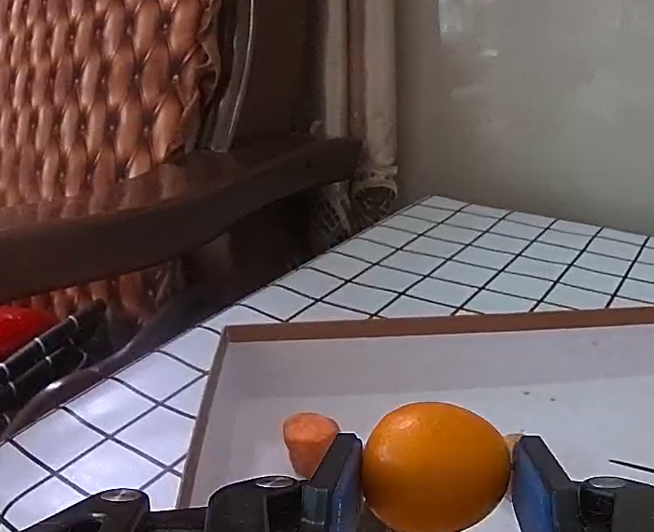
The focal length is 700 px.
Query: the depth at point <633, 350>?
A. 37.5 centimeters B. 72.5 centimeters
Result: A
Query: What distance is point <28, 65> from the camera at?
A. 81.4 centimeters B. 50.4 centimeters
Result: A
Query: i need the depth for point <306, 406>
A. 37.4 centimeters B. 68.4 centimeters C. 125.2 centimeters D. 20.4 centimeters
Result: A
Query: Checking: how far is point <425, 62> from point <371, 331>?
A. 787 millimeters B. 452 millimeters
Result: B
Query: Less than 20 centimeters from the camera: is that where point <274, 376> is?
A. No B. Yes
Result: A
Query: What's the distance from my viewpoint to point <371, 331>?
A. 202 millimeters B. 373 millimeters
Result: B
